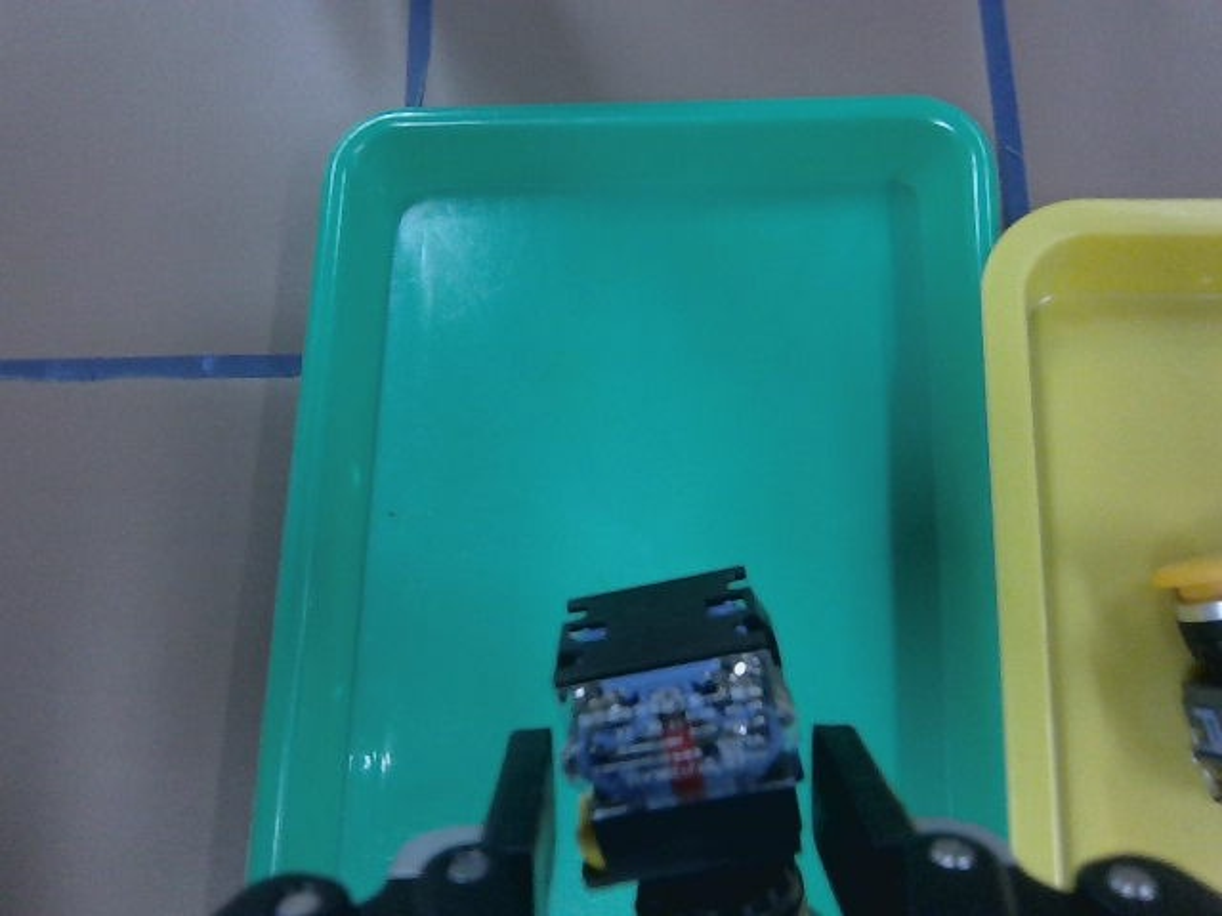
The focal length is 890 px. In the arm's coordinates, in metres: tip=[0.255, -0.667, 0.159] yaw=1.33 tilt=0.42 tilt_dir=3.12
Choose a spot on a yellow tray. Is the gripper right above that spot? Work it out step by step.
Yellow tray: at (1070, 575)
Where the gripper would land: (680, 777)
Error right in the picture ≈ 0.132 m
Error up in the picture ≈ 0.057 m
Picture right, in the arm's axes = (cos(yaw), sin(yaw)) = (cos(1.33), sin(1.33)) = (0.238, 0.971)
Picture up, in the arm's axes = (-sin(yaw), cos(yaw)) = (-0.971, 0.238)
Move = error right × picture right + error up × picture up = 0.132 × (0.238, 0.971) + 0.057 × (-0.971, 0.238) = (-0.024, 0.142) m
New position = tip + move = (0.255, -0.667) + (-0.024, 0.142) = (0.231, -0.525) m
Length of the move = √((-0.024)² + 0.142²) = 0.144 m
Lined up (within 0.02 m)? 0.144 ≥ 0.02, so no
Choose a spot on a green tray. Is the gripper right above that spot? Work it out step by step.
Green tray: at (573, 380)
Where the gripper would land: (680, 777)
Error right in the picture ≈ -0.042 m
Error up in the picture ≈ 0.137 m
Picture right, in the arm's axes = (cos(yaw), sin(yaw)) = (cos(1.33), sin(1.33)) = (0.238, 0.971)
Picture up, in the arm's axes = (-sin(yaw), cos(yaw)) = (-0.971, 0.238)
Move = error right × picture right + error up × picture up = -0.042 × (0.238, 0.971) + 0.137 × (-0.971, 0.238) = (-0.143, -0.008) m
New position = tip + move = (0.255, -0.667) + (-0.143, -0.008) = (0.112, -0.675) m
Length of the move = √((-0.143)² + (-0.008)²) = 0.143 m
Lined up (within 0.02 m)? 0.143 ≥ 0.02, so no
